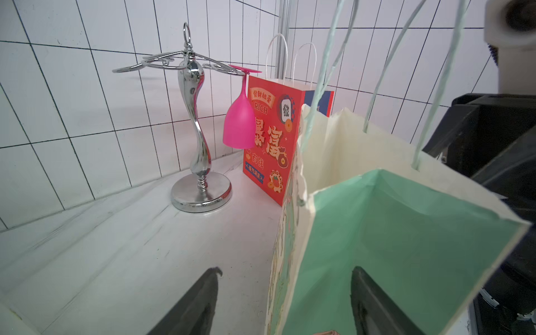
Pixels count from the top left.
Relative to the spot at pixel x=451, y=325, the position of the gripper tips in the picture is higher.
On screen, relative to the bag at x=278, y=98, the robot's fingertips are lower.
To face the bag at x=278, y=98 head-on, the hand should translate 0 inches right and 1 inch up.
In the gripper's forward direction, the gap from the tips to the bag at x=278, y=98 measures 15 inches.
